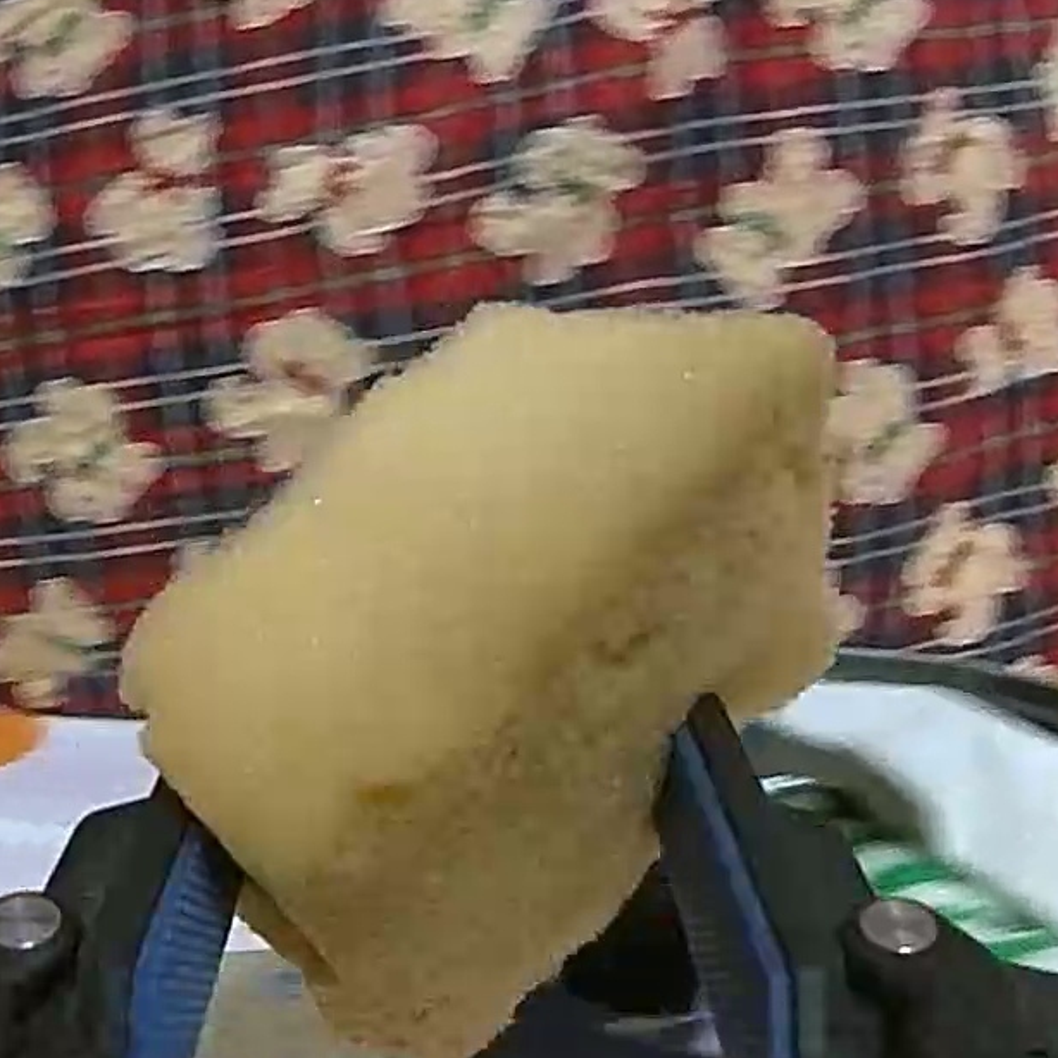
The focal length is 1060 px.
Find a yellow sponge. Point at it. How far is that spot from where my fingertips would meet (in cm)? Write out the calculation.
Where the fingertips would meet: pixel (460, 739), depth: about 12.9 cm
Yellow sponge: pixel (416, 693), depth: about 8.9 cm
Forward = object depth - fingertip depth = 8.9 - 12.9 = -4.0 cm
Right of the fingertips: about -0.4 cm
Down from the fingertips: about -1.5 cm
Total distance = sqrt(forward^2 + right^2 + down^2) = sqrt((-4.0)^2 + (-0.4)^2 + (-1.5)^2) = 4.3 cm
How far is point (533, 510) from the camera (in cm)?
9.5
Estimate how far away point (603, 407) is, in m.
0.101
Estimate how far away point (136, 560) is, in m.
0.505
